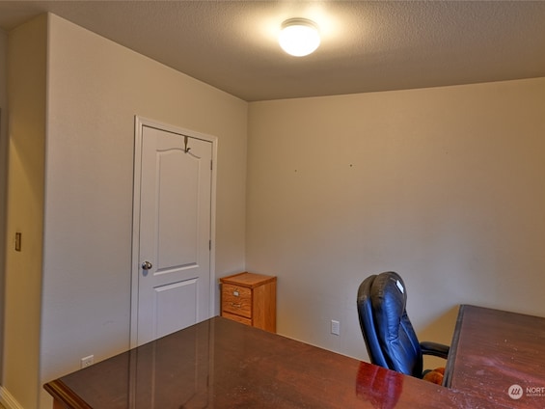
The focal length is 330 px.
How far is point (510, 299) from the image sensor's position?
2447 mm

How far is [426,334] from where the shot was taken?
271cm

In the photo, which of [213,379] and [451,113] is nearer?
[213,379]

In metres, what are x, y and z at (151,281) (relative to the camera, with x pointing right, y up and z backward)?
(-0.91, -0.58, -2.50)

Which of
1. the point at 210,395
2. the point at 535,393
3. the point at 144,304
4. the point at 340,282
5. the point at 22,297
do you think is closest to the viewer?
the point at 210,395

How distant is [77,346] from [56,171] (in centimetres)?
107

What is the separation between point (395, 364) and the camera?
1439 mm

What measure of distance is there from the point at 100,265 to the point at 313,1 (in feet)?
6.47

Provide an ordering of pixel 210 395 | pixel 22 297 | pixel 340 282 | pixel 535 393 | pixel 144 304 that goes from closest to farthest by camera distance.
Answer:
pixel 210 395
pixel 535 393
pixel 22 297
pixel 144 304
pixel 340 282

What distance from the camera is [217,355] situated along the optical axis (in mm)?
1328

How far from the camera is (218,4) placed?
1.67 metres

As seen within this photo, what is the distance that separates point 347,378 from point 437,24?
1.82 metres

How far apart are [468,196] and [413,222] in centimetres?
44

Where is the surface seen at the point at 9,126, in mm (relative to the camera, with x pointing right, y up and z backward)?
(-1710, 504, -2155)

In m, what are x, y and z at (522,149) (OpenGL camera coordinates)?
(1.82, 0.40, -2.43)

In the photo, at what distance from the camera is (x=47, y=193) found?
187 centimetres

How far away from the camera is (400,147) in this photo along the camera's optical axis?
2.79m

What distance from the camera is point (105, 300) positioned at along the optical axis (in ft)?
7.15

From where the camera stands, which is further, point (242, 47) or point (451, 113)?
point (451, 113)

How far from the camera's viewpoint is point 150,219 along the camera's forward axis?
2.48 meters

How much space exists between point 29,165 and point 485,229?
123 inches

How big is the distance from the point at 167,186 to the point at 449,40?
214 cm

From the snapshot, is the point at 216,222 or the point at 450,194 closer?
the point at 450,194
